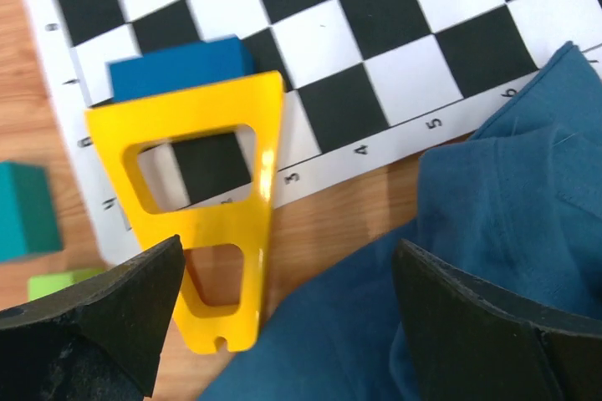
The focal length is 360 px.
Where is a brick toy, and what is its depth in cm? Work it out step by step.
Pixel: (19, 234)
Opposite edges: (4, 161), (24, 258)
Span in the image = √((24 - 4)² + (258 - 161)²) = 99 px
Actual span ≈ 5.2 cm
Depth = focal length × actual span / span in the image = 360 × 5.2 / 99 = 18.9 cm
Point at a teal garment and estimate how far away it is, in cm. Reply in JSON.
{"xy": [527, 219], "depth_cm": 13.1}
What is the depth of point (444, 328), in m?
0.098
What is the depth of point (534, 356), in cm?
6.3
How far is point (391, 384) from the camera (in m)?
0.162
